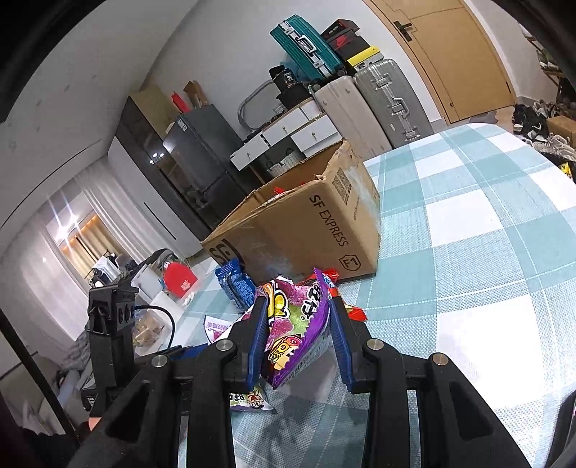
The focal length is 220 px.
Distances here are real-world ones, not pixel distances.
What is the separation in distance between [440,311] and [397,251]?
95 millimetres

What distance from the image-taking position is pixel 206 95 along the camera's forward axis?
2082 millimetres

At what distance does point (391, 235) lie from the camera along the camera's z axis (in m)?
0.249

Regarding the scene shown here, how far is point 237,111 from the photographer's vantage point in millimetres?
2161

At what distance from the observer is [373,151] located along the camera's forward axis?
1633 millimetres

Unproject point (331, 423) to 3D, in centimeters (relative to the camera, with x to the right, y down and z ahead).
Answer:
(2.5, 12.8, 12.5)

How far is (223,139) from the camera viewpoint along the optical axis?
2.197 metres

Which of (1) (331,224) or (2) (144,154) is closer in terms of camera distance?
(1) (331,224)

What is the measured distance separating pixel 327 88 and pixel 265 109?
3.045ft

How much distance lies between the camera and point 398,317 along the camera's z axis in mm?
164

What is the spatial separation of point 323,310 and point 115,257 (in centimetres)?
547.5

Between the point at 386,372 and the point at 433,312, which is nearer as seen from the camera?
the point at 386,372

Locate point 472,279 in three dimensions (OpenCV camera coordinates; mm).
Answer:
(142, 24, 138)

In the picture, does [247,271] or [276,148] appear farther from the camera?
[276,148]

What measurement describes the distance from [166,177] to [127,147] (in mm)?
1020

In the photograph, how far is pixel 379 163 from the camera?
17.51 inches

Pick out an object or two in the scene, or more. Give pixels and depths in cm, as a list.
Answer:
- table (486, 252): 14.3 cm
- purple snack bag (299, 320): 11.0 cm

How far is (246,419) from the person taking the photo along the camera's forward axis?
0.544 feet
